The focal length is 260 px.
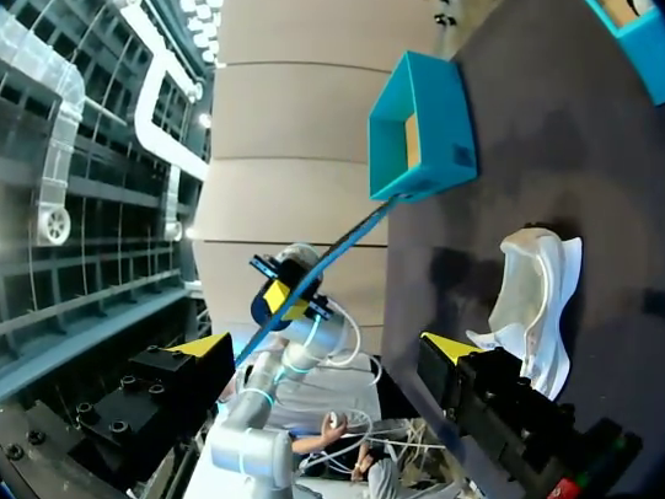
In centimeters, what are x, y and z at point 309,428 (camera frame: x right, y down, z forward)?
(-8.0, 64.0, 76.4)

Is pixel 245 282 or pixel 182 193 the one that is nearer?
pixel 245 282

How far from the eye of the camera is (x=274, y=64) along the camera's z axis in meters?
1.594

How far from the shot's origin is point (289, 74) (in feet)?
5.411

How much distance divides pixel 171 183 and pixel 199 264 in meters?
4.923

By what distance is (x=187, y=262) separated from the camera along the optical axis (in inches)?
254.06

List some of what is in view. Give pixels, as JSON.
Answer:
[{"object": "insole", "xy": [341, 243]}]

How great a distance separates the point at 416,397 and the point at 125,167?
627.6 centimetres

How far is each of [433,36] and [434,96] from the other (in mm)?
1986

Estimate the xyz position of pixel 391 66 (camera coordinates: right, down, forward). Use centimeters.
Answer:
(48.9, -147.7, 168.6)

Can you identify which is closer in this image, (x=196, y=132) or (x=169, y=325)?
(x=196, y=132)

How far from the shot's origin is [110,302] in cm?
425.7

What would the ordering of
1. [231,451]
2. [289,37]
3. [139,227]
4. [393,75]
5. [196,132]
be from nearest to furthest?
[231,451], [393,75], [289,37], [139,227], [196,132]

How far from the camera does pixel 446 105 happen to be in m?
0.450

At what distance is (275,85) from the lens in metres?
1.680

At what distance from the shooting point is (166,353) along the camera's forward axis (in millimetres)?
76

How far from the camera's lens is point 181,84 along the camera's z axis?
14.174ft

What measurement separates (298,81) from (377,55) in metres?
0.684
